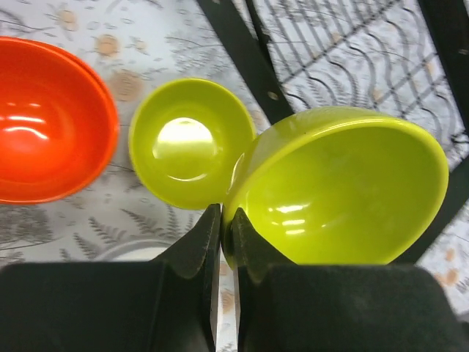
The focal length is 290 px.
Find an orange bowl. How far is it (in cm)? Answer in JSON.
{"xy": [44, 120], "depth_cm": 21.5}
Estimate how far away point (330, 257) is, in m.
0.18
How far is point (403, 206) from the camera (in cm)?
15.8
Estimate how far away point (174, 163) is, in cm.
28.2
